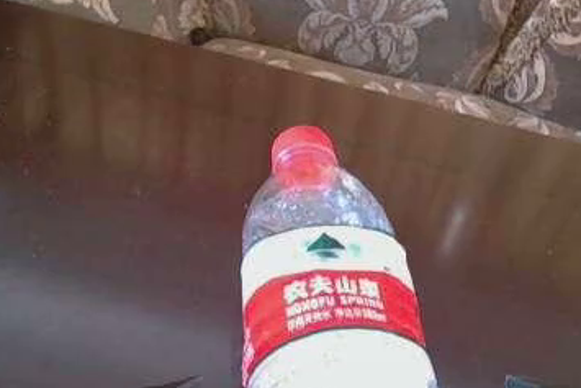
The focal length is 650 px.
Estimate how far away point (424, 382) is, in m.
0.212
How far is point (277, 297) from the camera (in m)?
0.231
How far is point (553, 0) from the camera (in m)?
1.262
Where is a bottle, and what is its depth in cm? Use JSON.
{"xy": [337, 370], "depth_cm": 20.5}
